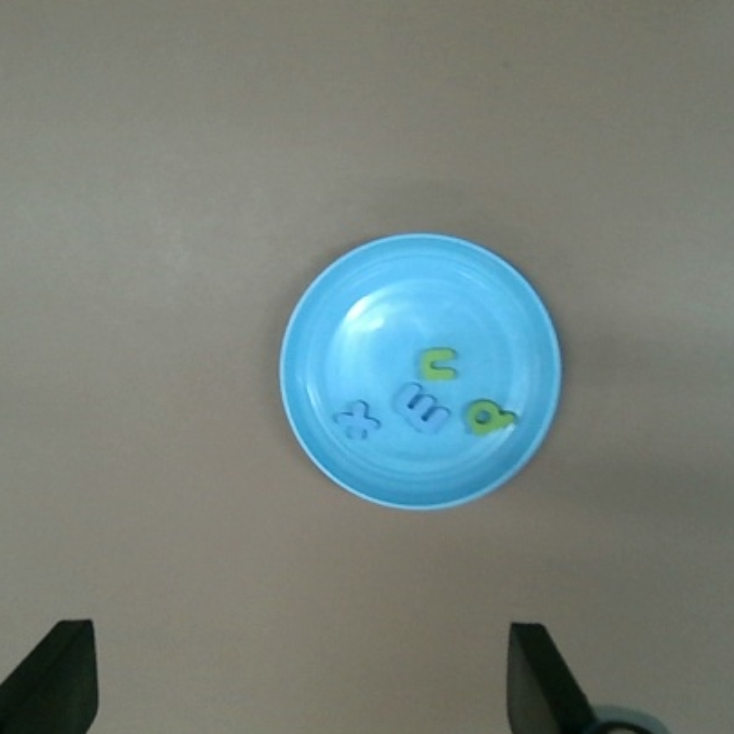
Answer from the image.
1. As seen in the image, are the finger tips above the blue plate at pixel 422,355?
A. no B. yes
A. no
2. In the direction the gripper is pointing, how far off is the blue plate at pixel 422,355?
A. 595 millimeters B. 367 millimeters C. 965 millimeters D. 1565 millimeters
B. 367 millimeters
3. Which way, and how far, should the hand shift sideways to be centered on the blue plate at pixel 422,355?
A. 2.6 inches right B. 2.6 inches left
A. 2.6 inches right
